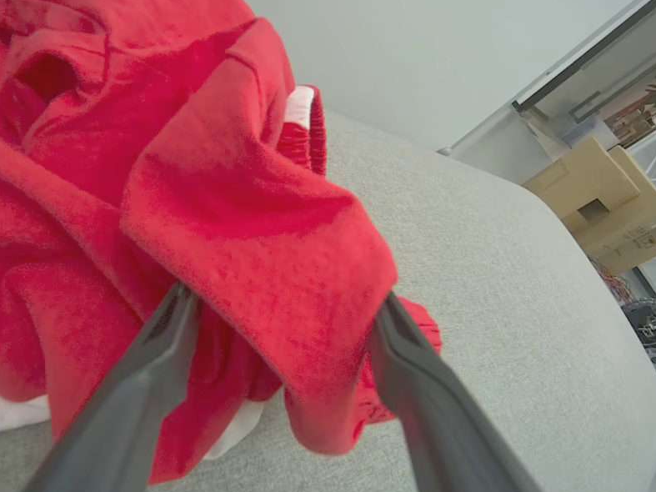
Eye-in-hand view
[INFO] the spot at <562, 318> vs the spot at <54, 42> farther: the spot at <562, 318>
[INFO] nearest to cam (the spot at <133, 67>|the spot at <615, 7>): the spot at <133, 67>
[INFO] depth reading for the spot at <185, 42>: 13.6cm
[INFO] camera-nearest of the spot at <27, 354> and the spot at <633, 46>: the spot at <27, 354>
